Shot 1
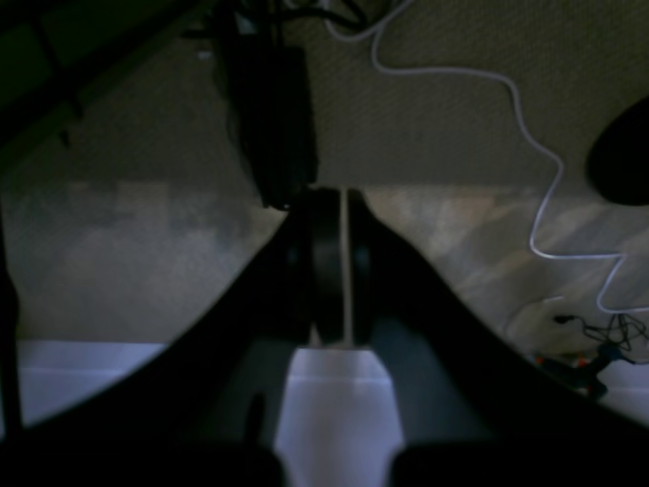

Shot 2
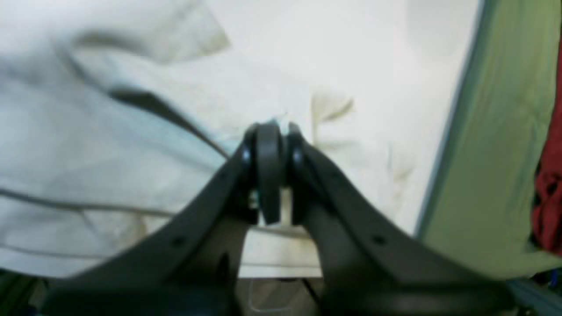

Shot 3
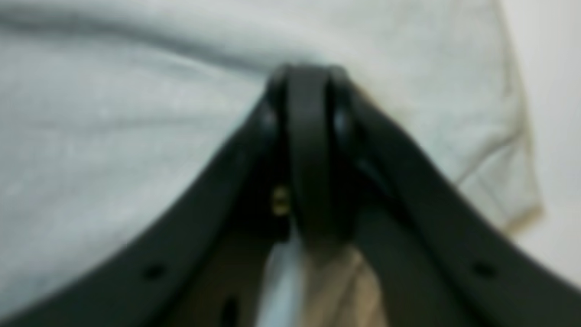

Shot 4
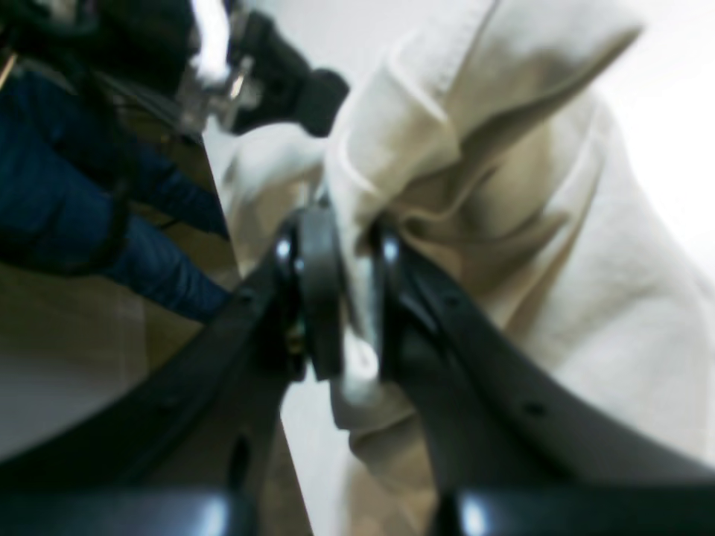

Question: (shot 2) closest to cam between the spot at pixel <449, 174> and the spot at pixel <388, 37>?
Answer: the spot at pixel <388, 37>

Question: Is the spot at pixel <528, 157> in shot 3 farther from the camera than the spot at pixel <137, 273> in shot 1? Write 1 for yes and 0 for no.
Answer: 0

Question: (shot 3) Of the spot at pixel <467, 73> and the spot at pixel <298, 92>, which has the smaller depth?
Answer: the spot at pixel <298, 92>

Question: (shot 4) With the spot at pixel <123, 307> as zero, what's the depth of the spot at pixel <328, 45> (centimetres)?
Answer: roughly -138 cm

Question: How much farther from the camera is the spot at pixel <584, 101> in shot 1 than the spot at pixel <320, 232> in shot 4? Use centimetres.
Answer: 43 cm

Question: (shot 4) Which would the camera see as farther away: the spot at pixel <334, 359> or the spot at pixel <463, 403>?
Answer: the spot at pixel <334, 359>

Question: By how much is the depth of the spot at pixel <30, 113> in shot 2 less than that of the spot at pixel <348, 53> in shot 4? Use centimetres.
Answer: 20 cm

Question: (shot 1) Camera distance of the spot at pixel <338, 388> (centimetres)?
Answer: roughly 95 cm

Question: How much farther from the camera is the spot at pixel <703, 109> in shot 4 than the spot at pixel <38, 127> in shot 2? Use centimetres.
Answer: 6 cm

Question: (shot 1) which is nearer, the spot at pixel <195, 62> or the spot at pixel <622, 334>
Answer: the spot at pixel <195, 62>

